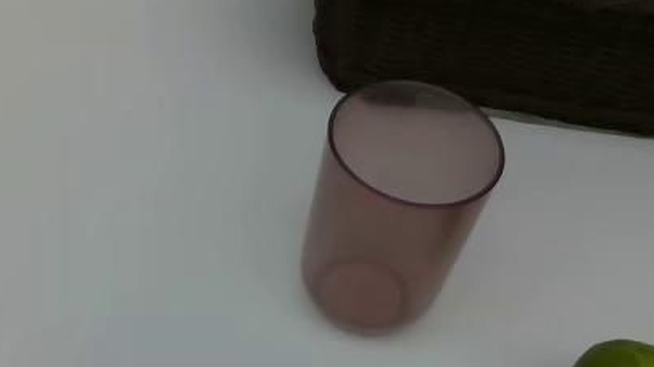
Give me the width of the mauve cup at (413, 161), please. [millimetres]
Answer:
Around 63 mm, I'd say.
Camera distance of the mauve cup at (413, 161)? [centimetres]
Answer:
I'd estimate 40.5 cm.
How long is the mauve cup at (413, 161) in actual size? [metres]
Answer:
Around 0.106 m, longest side.
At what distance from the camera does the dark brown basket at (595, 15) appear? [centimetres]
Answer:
About 45.9 cm from the camera.
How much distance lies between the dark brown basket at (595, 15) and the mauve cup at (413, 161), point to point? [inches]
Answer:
approx 5.2 in
